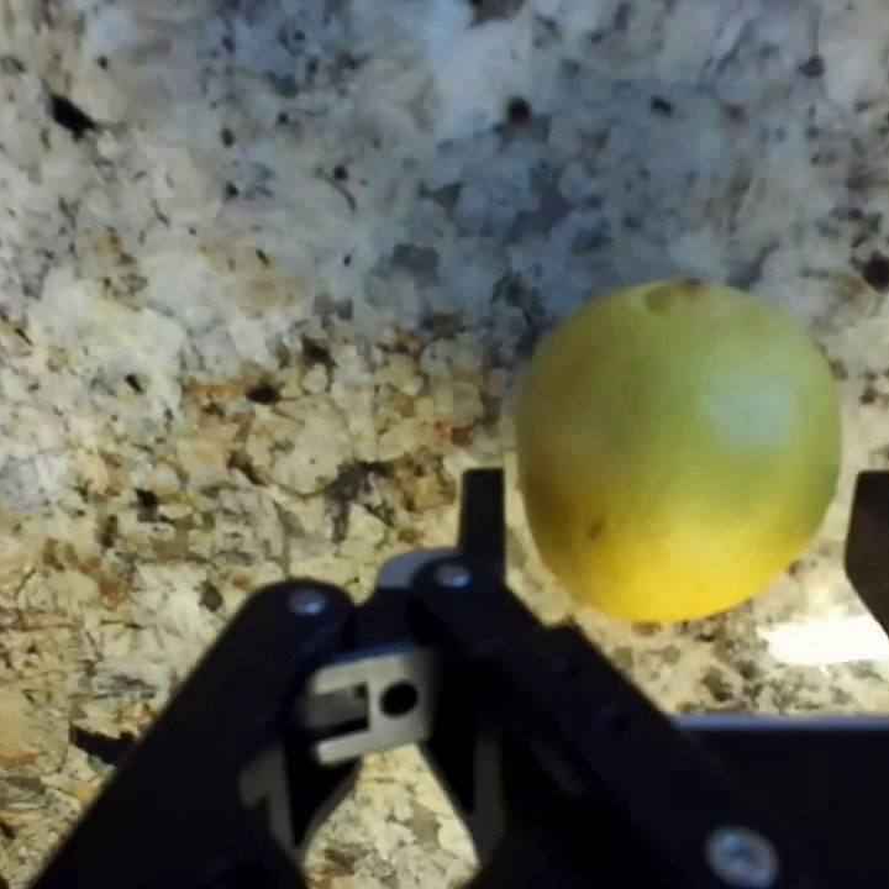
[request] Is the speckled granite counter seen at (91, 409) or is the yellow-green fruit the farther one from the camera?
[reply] the speckled granite counter
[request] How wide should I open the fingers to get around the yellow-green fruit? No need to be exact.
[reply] 0.05 m
